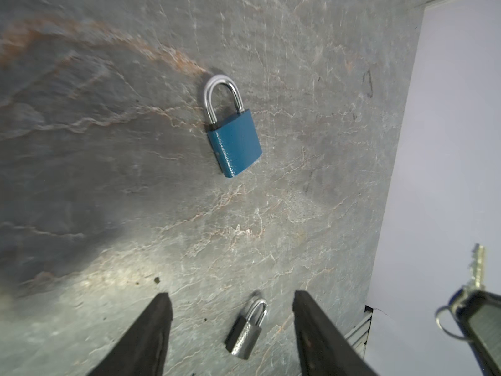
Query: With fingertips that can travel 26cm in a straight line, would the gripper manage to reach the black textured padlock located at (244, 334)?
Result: yes
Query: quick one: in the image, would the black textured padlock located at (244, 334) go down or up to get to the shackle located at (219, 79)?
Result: up
